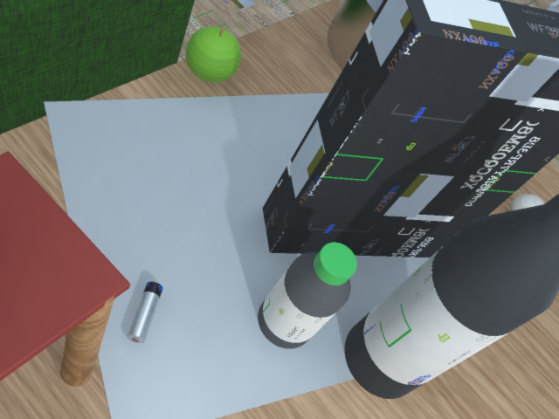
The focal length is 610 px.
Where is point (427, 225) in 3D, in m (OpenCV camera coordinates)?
(0.141, 0.015, 0.584)

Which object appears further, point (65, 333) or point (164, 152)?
point (164, 152)

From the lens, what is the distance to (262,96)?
695 mm

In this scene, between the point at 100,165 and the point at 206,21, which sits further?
the point at 206,21

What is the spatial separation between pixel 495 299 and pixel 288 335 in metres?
0.18

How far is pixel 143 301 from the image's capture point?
0.50 metres

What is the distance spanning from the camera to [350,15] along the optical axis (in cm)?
73.0

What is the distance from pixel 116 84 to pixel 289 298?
2.759 ft

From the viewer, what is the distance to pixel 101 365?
475mm

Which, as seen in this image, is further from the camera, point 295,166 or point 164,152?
point 164,152

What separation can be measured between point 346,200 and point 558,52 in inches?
7.73

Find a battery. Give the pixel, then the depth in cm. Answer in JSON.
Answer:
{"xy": [145, 312], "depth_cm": 49.5}

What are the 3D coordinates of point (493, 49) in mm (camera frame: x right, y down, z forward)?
(136, -102, 390)

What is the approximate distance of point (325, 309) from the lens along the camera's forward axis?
47.2 centimetres

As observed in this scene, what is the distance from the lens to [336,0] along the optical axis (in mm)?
847

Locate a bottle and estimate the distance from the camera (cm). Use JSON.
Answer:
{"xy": [307, 296], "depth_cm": 46.9}

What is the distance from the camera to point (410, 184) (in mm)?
515

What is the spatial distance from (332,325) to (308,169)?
0.499 ft

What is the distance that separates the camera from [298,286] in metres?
0.47
